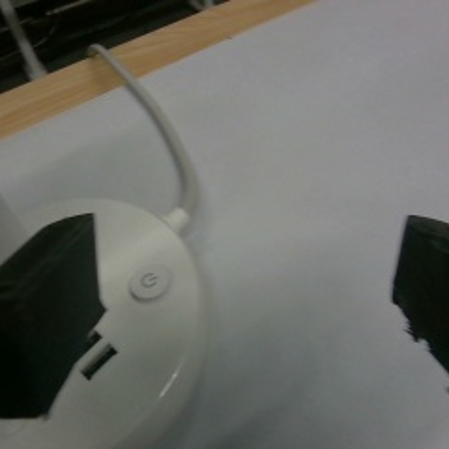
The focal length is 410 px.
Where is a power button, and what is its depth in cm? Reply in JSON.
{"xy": [150, 281], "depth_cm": 15.6}
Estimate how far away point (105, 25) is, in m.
1.805
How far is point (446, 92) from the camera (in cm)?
25.4
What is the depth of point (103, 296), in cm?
15.6
